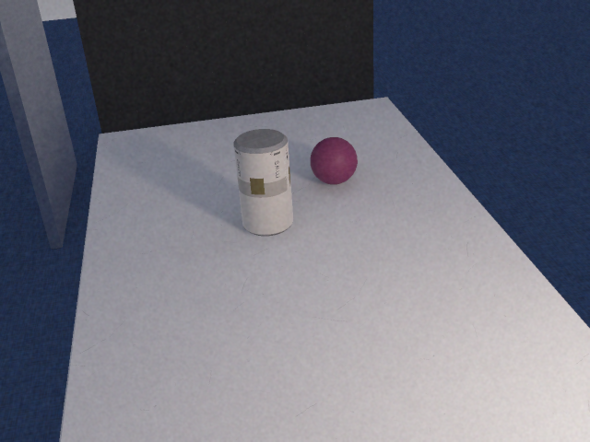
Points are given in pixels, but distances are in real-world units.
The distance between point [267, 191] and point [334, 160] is 14cm.
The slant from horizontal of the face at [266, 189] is 90 degrees.
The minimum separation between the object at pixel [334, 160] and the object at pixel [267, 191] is 8cm.
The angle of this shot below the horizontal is 31 degrees.
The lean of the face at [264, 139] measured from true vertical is 90 degrees.
